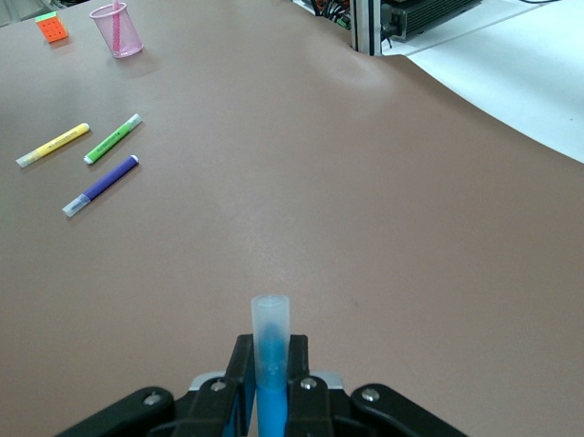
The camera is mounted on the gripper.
Can you measure the surface at x=373, y=427 to the surface at x=424, y=211? Report lengths in cm.
Answer: around 34.4 centimetres
Depth check: which is nearer the camera, the surface at x=424, y=211 or the surface at x=373, y=427?
Answer: the surface at x=373, y=427
From the camera, how far is the surface at x=438, y=145? Report lengths in cm.
Answer: around 48.7 centimetres
What distance separates the surface at x=276, y=7 from the camera? Report lengths in cm.
Answer: around 98.4 centimetres
